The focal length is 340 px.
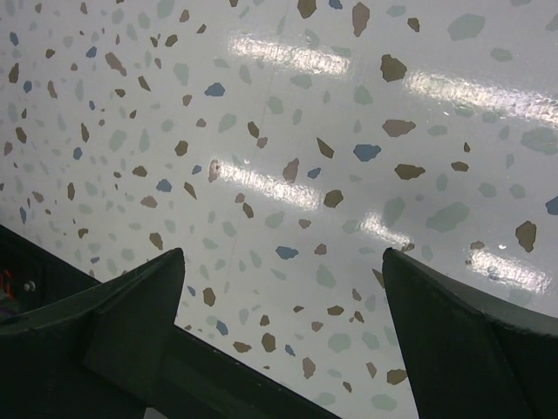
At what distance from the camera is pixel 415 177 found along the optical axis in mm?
233

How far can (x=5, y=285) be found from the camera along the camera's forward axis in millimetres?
452

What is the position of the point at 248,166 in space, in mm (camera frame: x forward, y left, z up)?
(283, 31, 40)

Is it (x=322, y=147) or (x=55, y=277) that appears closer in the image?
(x=322, y=147)

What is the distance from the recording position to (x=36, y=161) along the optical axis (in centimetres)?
39.4

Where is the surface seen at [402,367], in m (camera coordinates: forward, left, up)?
(0.262, -0.089, -0.117)

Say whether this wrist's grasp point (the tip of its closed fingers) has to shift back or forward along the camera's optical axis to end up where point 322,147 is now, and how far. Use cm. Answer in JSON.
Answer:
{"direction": "forward", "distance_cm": 10.6}

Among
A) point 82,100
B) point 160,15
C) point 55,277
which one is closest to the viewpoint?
point 160,15

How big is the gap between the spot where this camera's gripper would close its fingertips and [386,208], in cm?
12.2

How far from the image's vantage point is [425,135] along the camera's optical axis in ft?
0.740

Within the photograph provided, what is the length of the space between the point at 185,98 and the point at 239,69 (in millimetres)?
58

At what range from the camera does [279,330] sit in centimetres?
30.1

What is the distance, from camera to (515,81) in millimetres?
200

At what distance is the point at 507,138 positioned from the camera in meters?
0.207

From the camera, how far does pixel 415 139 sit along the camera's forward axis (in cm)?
22.8

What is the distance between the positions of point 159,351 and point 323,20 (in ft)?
0.751

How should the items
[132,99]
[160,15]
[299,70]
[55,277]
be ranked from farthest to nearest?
[55,277] > [132,99] > [160,15] > [299,70]

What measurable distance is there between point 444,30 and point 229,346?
0.307m

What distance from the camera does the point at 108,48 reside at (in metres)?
0.319

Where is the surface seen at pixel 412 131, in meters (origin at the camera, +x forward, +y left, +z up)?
(0.228, -0.085, 0.056)

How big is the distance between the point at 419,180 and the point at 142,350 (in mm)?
197

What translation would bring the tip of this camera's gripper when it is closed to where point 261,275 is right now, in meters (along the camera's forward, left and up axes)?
(0.148, 0.019, -0.034)

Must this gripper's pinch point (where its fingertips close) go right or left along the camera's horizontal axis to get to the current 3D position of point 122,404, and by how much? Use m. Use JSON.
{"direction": "left", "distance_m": 0.043}

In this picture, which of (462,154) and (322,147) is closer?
(462,154)

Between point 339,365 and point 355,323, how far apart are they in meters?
0.042

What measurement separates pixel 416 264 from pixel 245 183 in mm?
192

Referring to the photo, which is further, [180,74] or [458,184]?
[180,74]
